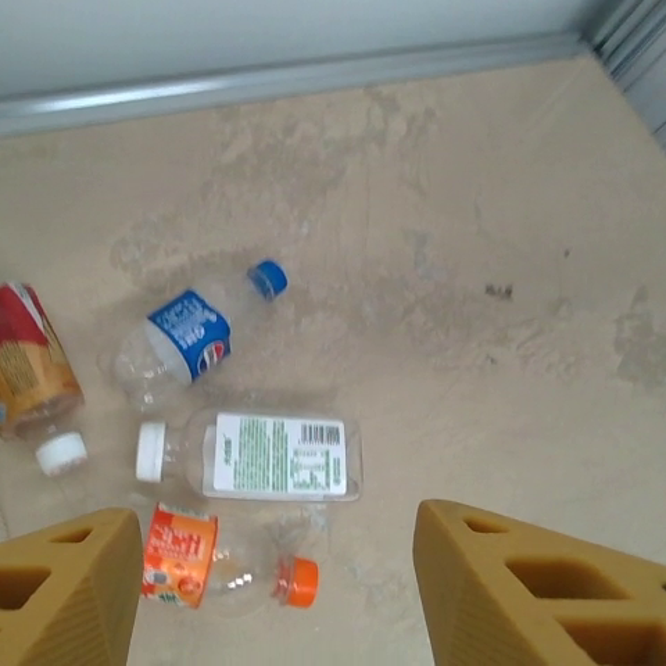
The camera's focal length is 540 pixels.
Input: Turn this picture through a half turn: is the orange-red label seen at (x=181, y=541) then on the left or right of it?
A. left B. right
Output: B.
Input: Within the frame, could more equal-width items be lined up side by side to the right of the orange-red label seen at (x=181, y=541) than to its left?
A. no B. yes
Output: B.
